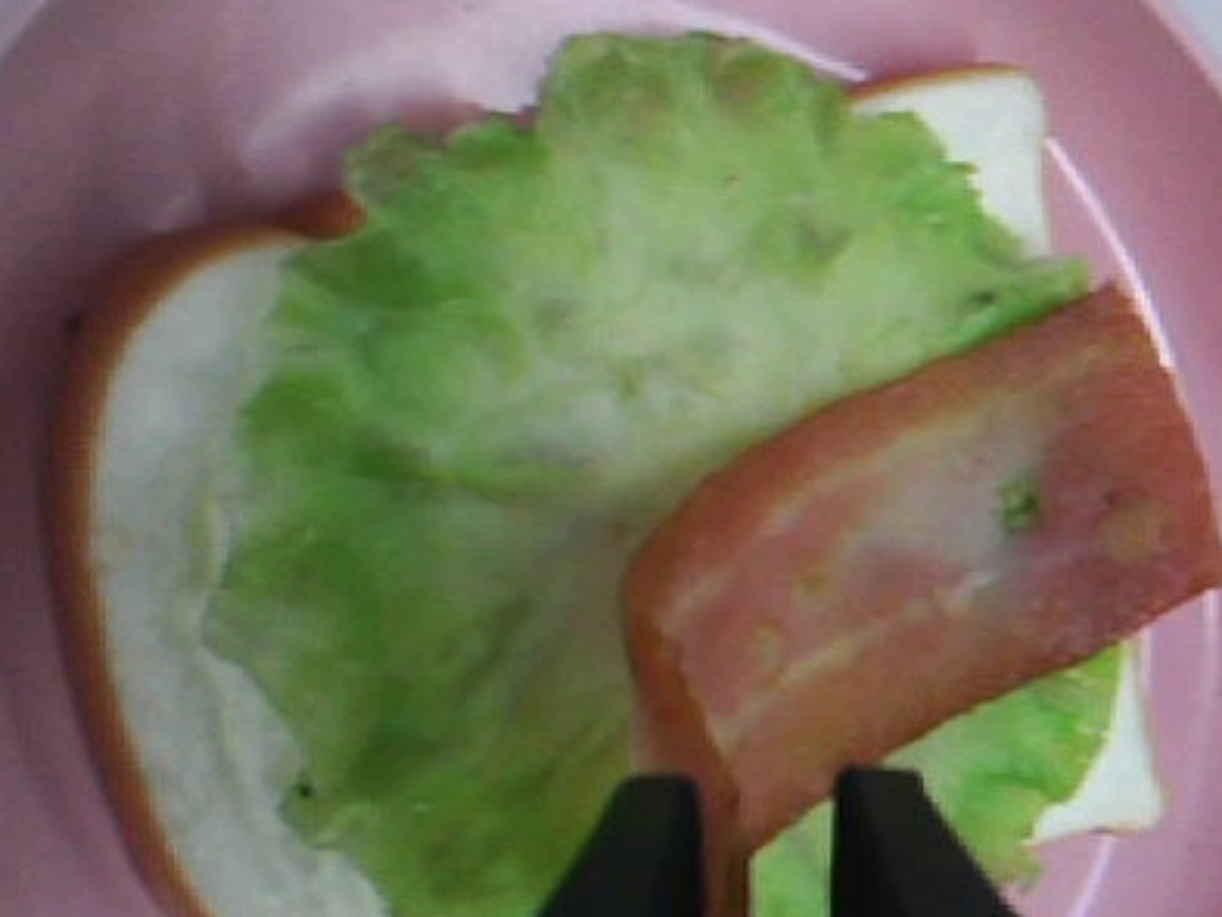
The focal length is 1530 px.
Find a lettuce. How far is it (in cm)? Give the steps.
Position in the image: (601, 290)
Opposite edges: (283, 717), (835, 89)
Apparent size = √((835 − 283)² + (717 − 89)²) = 836 px
Physical size ≈ 9.8 cm
Depth = focal length × physical size ÷ apparent size = 1530 × 9.8 ÷ 836 = 17.9 cm
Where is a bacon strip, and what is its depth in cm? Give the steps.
Position in the image: (984, 517)
Opposite edges: (818, 410), (982, 696)
Apparent size = √((982 − 818)² + (696 − 410)²) = 330 px
Physical size ≈ 4.1 cm
Depth = focal length × physical size ÷ apparent size = 1530 × 4.1 ÷ 330 = 19.0 cm
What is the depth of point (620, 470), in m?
0.171
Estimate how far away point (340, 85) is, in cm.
17.7
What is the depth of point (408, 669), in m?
0.159
